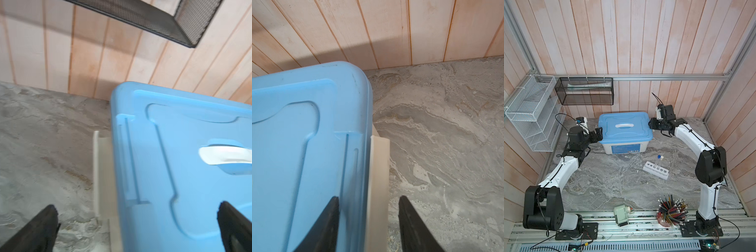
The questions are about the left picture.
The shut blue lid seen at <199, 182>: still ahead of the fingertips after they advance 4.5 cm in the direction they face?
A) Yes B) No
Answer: A)
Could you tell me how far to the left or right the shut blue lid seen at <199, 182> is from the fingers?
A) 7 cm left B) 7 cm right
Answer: B)
